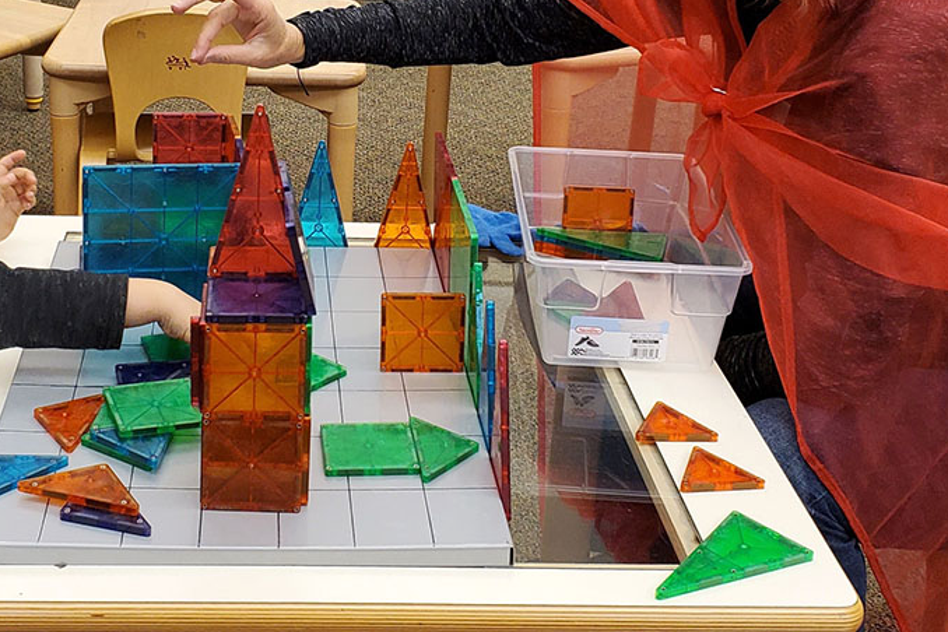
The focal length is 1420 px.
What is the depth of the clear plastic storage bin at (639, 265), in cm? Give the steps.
Edges: (520, 265), (749, 265)
Physical size ≈ 21.2 cm
Apparent size = 749 - 520 = 229 px
Distance = focal length * physical size / apparent size = 1420 * 21.2 / 229 = 131.5 cm
